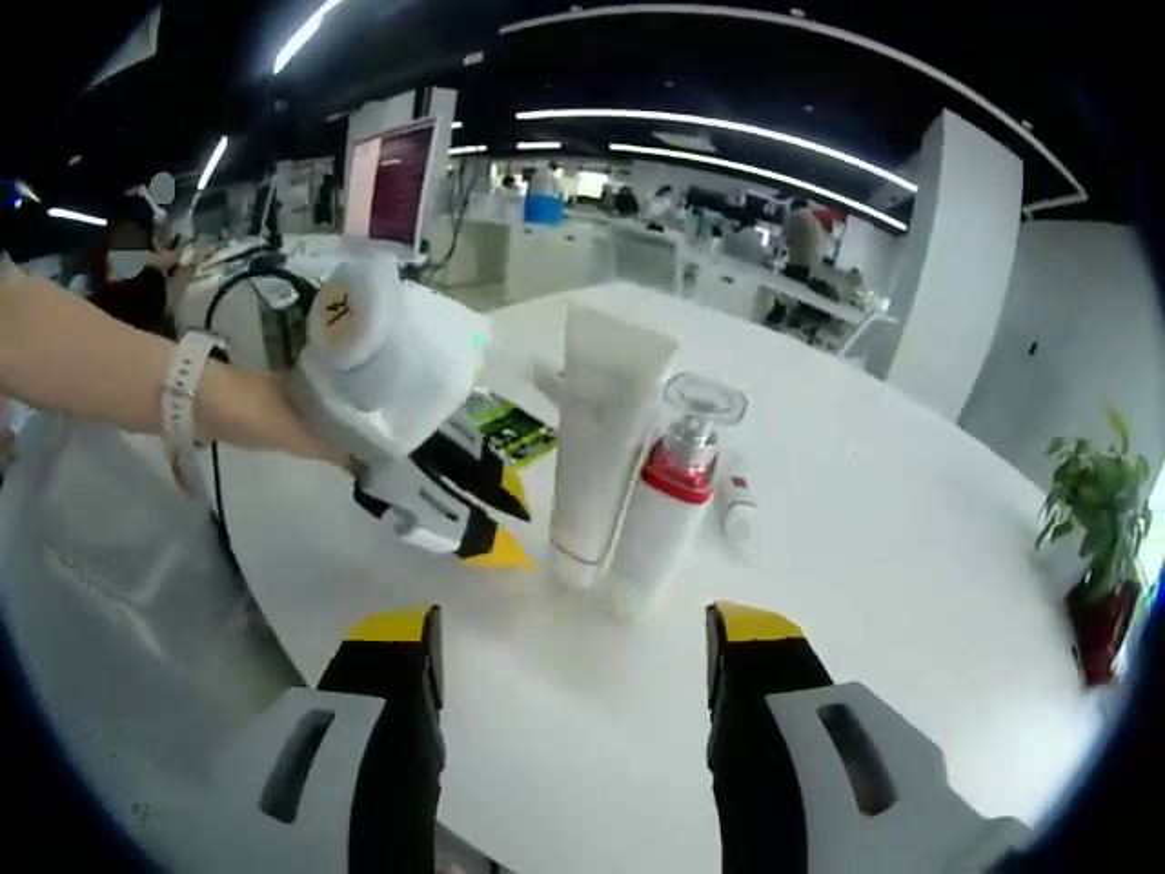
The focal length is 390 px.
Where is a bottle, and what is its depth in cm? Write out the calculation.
Location: (668, 501)
Endpoints: (634, 487), (702, 513)
Size in pixels = sqrt((702 - 634)^2 + (513 - 487)^2) = 73 px
Real size: about 3.7 cm
Depth = focal length * real size / size in pixels = 390 * 3.7 / 73 = 19.8 cm
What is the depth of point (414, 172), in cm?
46.6
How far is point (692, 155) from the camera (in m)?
4.091
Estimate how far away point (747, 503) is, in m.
0.319
